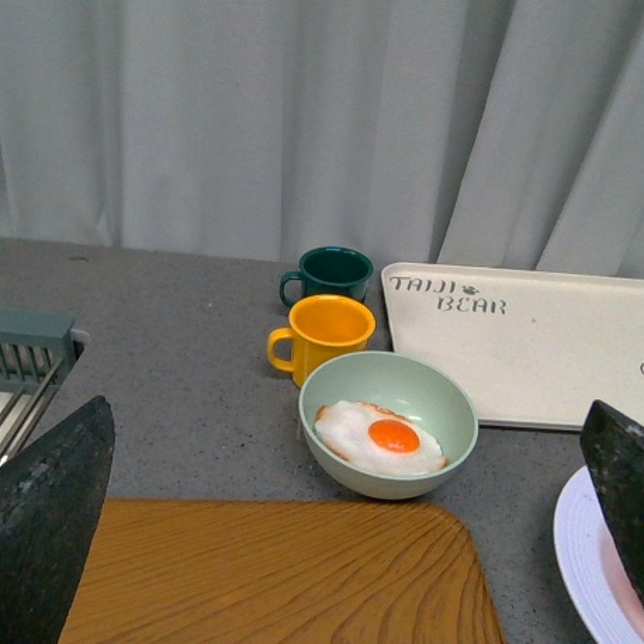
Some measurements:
### How far laterally do the gripper fingers have to travel to be aligned with the plate at <577, 546>? Give it in cm. Roughly is fine. Leave out the unit. Count right as positive.
18

### Does the robot need to move its hand up or down, as its camera sees things, to point at the wooden board at <280, 575>?
down

### Does reaching the wooden board at <280, 575> mean moving the hand left or right?
left

### what's the forward distance to the plate at <577, 546> from the fingertips along the gripper's axis
Give it in cm. Roughly is fine. Leave out the unit.
16

### What is the projected distance from the fingertips to the wooden board at <280, 575> along the approach direction? Give it in cm. Roughly is fine. Leave out the unit.
15

